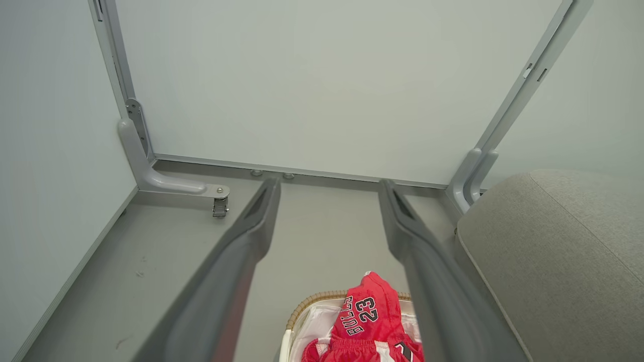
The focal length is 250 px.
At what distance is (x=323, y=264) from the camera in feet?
2.113

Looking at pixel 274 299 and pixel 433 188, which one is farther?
pixel 433 188

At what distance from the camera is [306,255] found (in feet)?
2.151

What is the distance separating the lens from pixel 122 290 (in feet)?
1.634

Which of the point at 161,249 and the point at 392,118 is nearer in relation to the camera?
the point at 161,249

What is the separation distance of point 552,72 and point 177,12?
37.91 inches

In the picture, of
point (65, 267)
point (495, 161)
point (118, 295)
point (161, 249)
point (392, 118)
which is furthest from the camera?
point (495, 161)

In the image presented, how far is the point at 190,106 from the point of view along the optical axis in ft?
2.085

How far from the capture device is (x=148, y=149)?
2.274 ft

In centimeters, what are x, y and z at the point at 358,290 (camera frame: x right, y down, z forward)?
(6.2, 17.6, 42.5)

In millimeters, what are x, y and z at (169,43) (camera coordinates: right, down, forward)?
(-352, -338, 539)

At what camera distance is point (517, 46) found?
59.5 centimetres

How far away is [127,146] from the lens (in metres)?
0.534

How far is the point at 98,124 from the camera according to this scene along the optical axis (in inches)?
17.63

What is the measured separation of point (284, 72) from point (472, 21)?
0.464 meters

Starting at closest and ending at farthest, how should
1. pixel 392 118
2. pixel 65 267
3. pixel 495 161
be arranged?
1. pixel 65 267
2. pixel 392 118
3. pixel 495 161

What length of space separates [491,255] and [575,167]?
703 millimetres

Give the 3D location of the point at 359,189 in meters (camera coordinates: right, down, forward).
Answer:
(0.136, -0.006, 0.914)

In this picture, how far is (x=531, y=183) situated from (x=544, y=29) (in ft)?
1.348

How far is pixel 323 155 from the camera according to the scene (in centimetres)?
76.3

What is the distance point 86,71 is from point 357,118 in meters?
0.589

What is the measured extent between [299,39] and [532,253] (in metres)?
0.662

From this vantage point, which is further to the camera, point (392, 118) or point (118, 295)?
point (392, 118)
